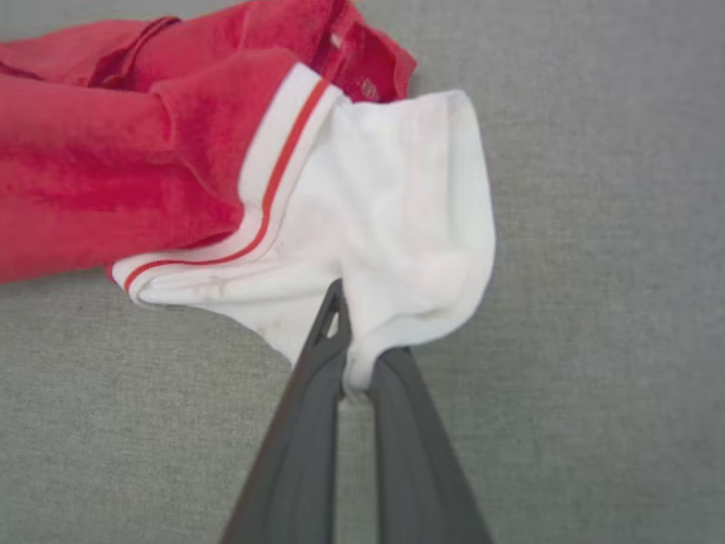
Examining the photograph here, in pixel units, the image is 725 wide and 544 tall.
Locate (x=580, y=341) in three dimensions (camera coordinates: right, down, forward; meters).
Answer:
(0.087, 0.028, 0.148)

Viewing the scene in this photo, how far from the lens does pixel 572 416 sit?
0.465 feet

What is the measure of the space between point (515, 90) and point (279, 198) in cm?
13.2

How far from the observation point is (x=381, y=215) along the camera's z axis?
0.401 ft

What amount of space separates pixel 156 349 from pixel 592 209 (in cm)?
20.1

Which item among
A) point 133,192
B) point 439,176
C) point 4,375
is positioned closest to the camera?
point 439,176

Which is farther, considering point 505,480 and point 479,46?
point 479,46

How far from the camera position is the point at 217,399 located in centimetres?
15.2

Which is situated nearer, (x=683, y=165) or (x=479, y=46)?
(x=683, y=165)

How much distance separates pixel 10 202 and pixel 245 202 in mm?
99

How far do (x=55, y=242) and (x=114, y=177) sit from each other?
0.038 metres

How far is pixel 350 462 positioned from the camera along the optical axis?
0.144 m

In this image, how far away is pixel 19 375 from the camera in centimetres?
16.1

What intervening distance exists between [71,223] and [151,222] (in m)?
0.033

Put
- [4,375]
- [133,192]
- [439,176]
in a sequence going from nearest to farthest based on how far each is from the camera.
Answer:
[439,176]
[133,192]
[4,375]

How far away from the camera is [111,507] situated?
14.8 centimetres

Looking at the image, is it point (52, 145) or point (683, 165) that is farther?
point (683, 165)

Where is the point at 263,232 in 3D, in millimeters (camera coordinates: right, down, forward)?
(-38, -15, 141)

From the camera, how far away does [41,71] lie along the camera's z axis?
6.41 inches

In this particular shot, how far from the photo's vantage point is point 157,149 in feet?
0.421

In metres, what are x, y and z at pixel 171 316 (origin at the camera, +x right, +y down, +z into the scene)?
(-0.086, 0.020, 0.161)

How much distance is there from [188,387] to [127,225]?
72 mm

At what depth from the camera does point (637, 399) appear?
14.2 centimetres
